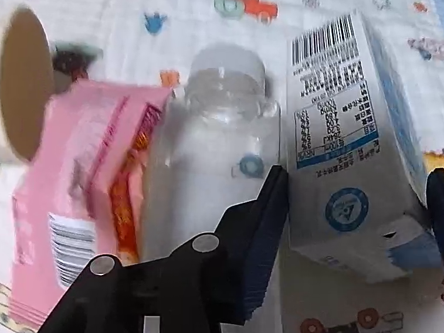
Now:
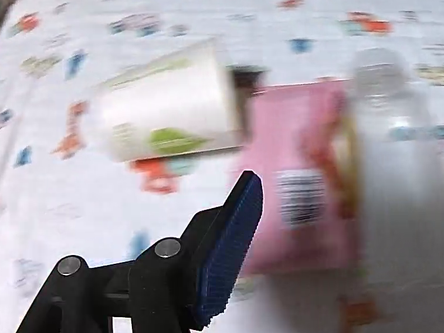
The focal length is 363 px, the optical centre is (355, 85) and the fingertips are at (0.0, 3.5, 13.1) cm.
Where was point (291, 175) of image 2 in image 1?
[54, 220]
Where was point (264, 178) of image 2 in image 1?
[35, 216]
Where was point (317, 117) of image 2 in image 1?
[109, 140]
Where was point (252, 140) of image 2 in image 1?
[35, 158]
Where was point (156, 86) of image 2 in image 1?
out of view
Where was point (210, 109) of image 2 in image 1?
out of view
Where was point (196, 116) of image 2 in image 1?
out of view
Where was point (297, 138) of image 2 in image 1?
[73, 169]
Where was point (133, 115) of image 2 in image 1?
out of view
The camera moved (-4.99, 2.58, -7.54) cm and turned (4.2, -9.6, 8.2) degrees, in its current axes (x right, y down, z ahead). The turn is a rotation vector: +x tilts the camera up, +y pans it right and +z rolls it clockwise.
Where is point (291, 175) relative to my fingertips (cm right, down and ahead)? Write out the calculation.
Same point in image 1: (54, 220)
Lens distortion: too large to triangulate
Estimated depth ≈ 18.1 cm
Right of the camera ≈ -3.3 cm
Down from the camera ≈ 4.6 cm
From the fingertips = (right, down, depth) − fingertips = (-3.3, 4.6, 18.1) − (0.0, 3.5, 13.1) = (-3.3, 1.1, 5.0) cm
Would closing now pinch that exact spot? no
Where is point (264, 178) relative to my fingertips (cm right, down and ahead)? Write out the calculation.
Same point in image 1: (35, 216)
Lens distortion: too large to triangulate
Estimated depth ≈ 18.2 cm
Right of the camera ≈ -4.8 cm
Down from the camera ≈ 4.9 cm
From the fingertips = (right, down, depth) − fingertips = (-4.8, 4.9, 18.2) − (0.0, 3.5, 13.1) = (-4.8, 1.4, 5.1) cm
Would closing now pinch that exact spot? no
